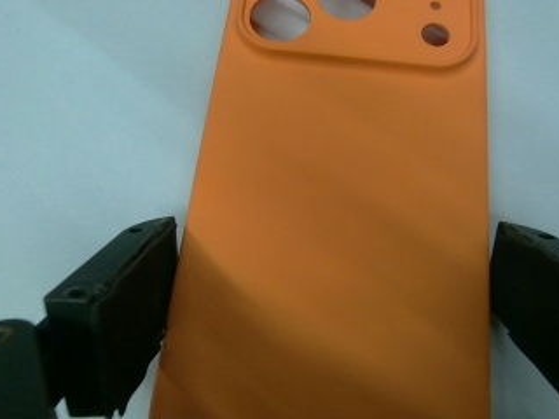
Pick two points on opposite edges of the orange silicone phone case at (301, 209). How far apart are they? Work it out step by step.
True size ≈ 6.5 cm
Endpoints: (189, 209), (486, 209)
Apparent size = 486 - 189 = 297 px
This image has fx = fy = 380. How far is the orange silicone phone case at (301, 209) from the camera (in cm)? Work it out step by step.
Distance from the camera = focal length · true size / apparent size = 380 · 6.5 / 297 = 8.3 cm
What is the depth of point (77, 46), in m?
0.119
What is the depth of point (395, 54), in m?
0.088
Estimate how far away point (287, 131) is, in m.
0.085
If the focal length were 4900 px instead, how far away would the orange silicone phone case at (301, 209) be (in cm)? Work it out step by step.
Distance from the camera = focal length · true size / apparent size = 4900 · 6.5 / 297 = 107.2 cm
